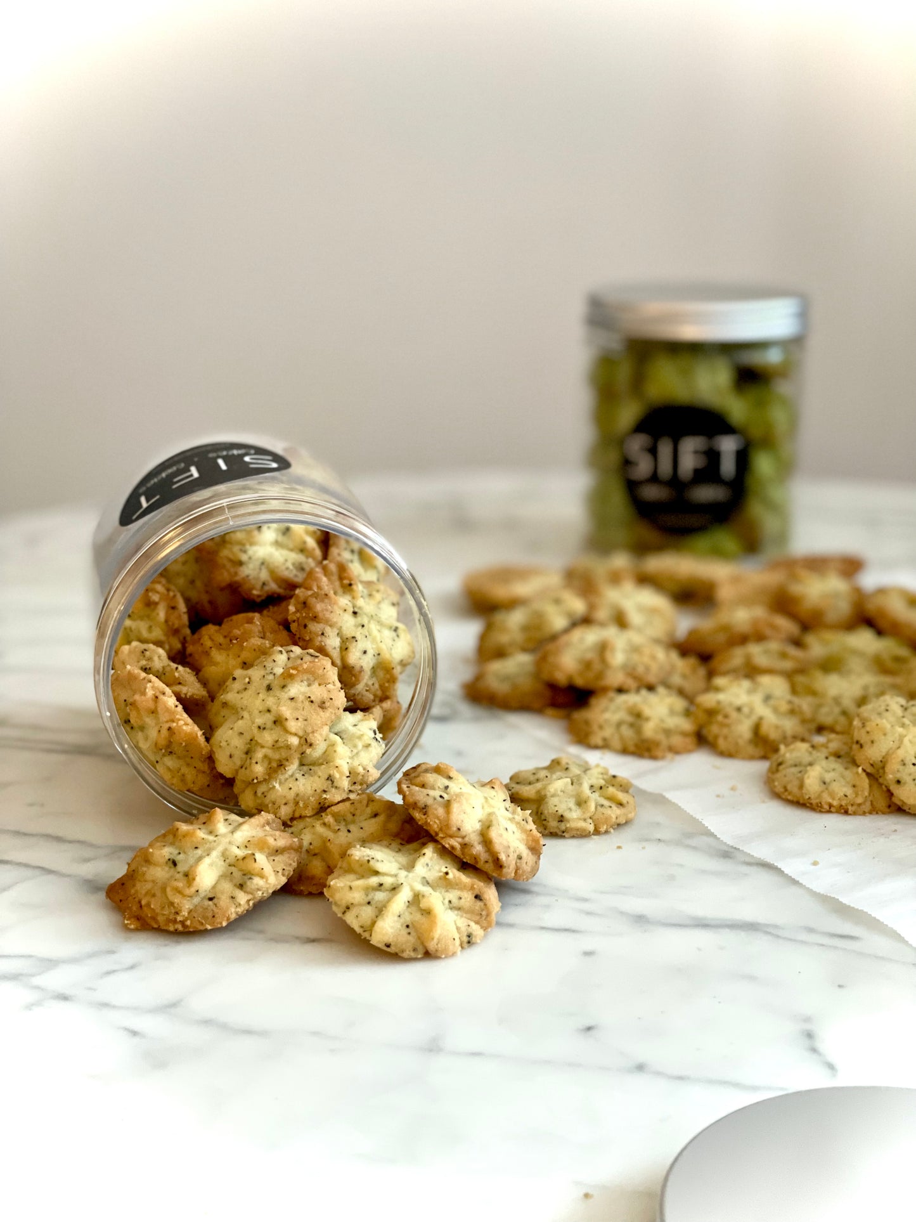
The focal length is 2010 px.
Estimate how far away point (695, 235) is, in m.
0.996
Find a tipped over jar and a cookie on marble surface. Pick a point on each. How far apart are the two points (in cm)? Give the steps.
Tipped over jar: pixel (258, 635), depth ≈ 52.4 cm
Cookie on marble surface: pixel (205, 872), depth ≈ 47.1 cm
Offset across the image ≈ 5.6 cm
Depth offset = 52.4 − 47.1 = 5.3 cm
Total distance = √(offset across the image² + depth offset²) = √(5.6² + 5.3²) = 7.7 cm
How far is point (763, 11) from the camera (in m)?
0.960
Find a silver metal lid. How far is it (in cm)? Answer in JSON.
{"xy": [696, 312], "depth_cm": 71.6}
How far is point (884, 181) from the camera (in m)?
0.979
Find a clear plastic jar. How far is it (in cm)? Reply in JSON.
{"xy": [236, 505], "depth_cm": 51.8}
